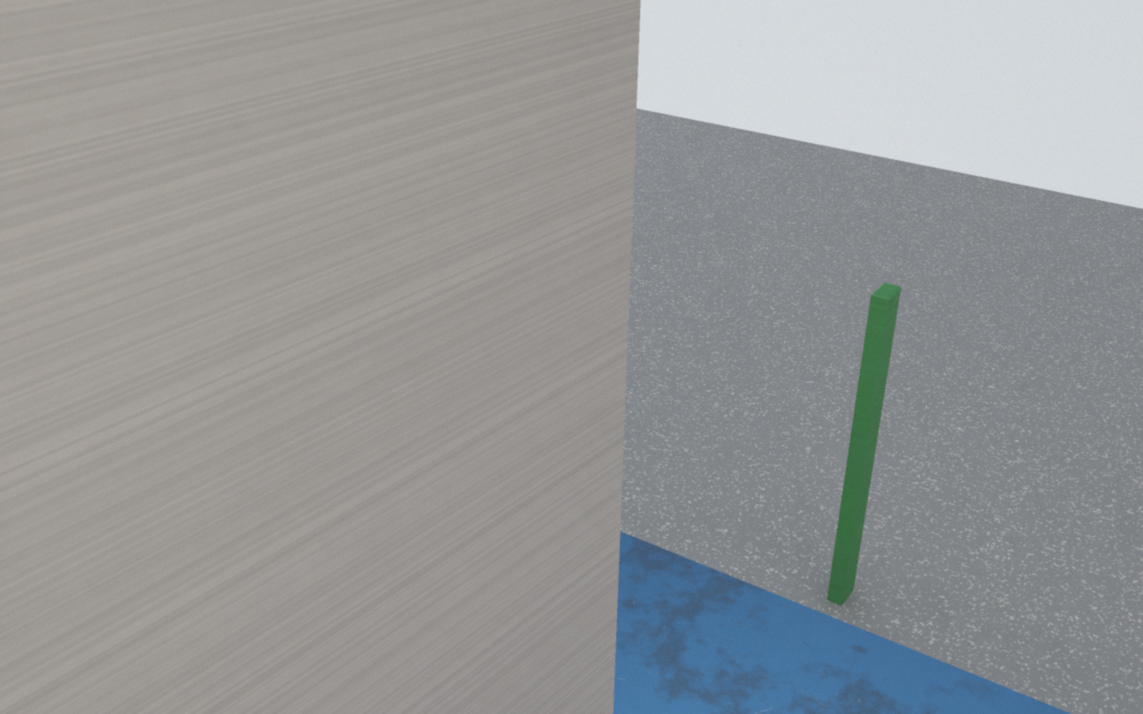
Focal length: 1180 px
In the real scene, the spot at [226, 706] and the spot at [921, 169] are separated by 4668 mm, point to point.
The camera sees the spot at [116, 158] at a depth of 202 mm.
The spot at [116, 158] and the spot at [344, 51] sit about 52 mm from each other.
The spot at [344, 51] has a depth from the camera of 233 mm.
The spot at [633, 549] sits 1004 mm from the camera.
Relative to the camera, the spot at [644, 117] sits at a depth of 5194 mm.
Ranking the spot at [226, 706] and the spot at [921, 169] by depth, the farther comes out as the spot at [921, 169].
